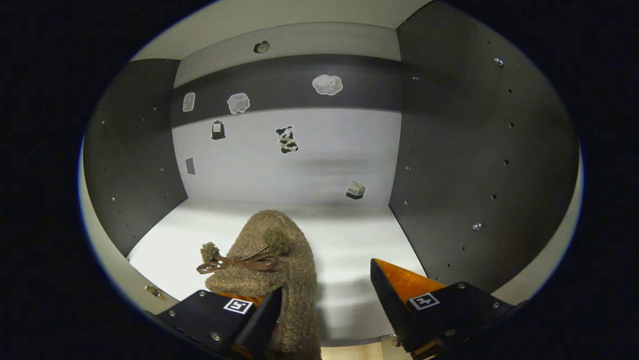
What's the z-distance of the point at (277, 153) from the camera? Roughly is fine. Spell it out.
thirty-one centimetres
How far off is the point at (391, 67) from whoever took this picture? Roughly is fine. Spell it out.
twenty-two centimetres
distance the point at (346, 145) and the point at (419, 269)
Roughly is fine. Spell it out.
twenty-six centimetres
